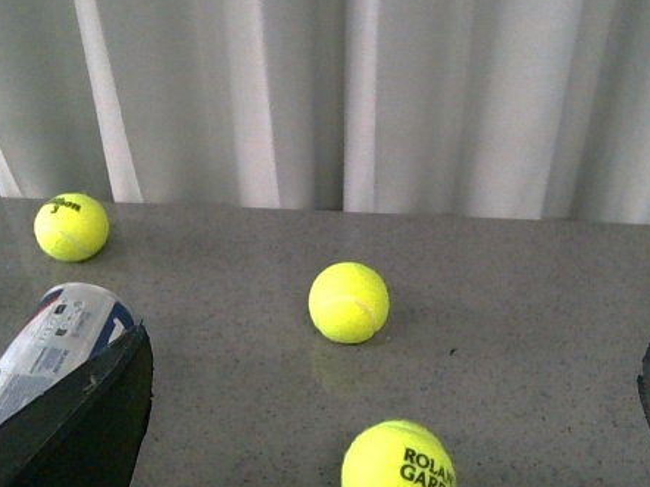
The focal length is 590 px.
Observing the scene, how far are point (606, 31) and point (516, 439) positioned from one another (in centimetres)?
43.0

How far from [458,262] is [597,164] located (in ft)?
0.76

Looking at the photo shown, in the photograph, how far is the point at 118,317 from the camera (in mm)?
415

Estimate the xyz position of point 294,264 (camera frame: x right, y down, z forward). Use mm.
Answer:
(-31, 21, 614)

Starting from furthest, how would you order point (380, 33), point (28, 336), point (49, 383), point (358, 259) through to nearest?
point (358, 259) > point (380, 33) > point (28, 336) > point (49, 383)

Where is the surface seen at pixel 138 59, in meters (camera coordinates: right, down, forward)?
(-0.200, -0.198, 0.625)

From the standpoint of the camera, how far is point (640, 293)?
0.57 m

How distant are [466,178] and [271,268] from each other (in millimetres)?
266

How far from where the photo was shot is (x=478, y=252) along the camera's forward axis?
2.083 feet

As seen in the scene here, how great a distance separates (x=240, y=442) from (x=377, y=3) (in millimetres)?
410

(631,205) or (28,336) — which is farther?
(631,205)

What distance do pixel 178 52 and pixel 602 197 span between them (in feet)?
1.74

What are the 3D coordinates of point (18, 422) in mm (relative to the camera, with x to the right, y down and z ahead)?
(-39, 23, 76)

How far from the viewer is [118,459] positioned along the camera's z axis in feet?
0.30

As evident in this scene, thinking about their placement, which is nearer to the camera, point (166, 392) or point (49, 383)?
point (49, 383)

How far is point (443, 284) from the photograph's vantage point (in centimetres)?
58.4

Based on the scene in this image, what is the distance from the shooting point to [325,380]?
0.47 meters

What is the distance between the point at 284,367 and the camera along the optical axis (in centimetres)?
48.6

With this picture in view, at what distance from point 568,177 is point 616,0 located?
205 mm

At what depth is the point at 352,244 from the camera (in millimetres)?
649

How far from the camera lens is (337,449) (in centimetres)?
41.6

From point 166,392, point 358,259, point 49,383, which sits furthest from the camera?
point 358,259
